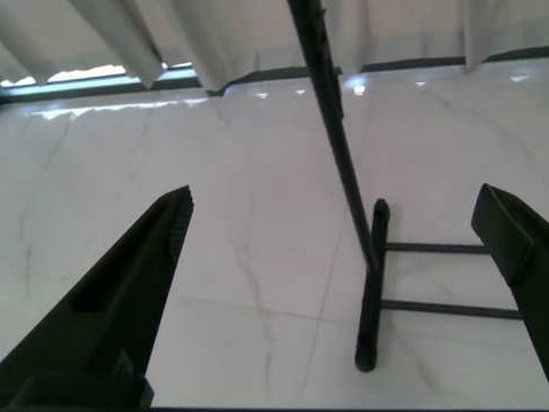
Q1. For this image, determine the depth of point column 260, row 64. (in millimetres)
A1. 1434

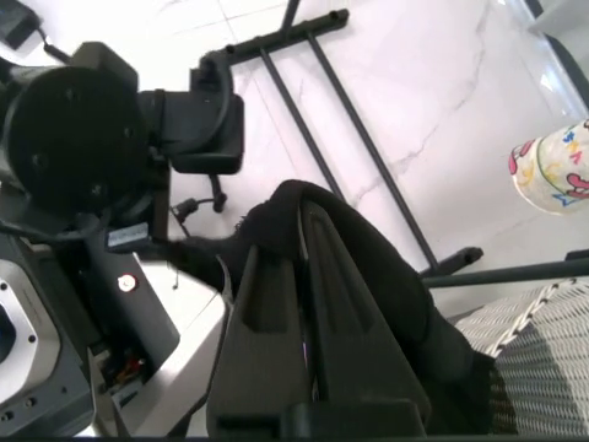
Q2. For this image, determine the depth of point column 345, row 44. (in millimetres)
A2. 1098

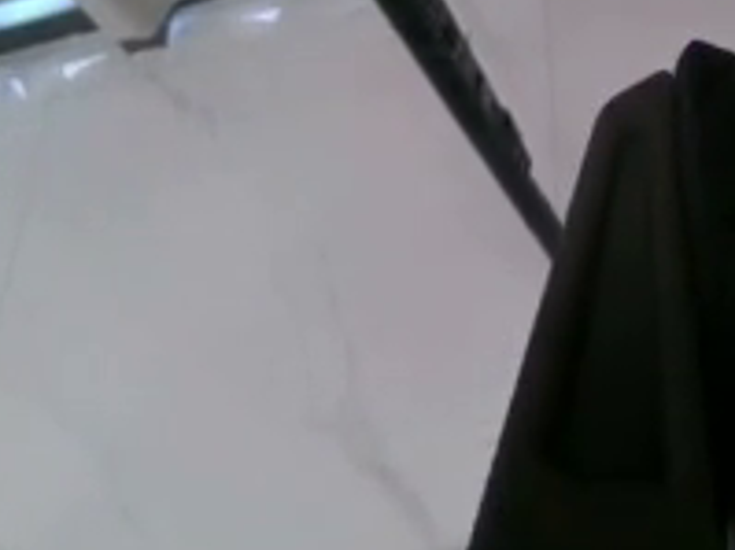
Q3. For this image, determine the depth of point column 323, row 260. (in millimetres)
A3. 1550

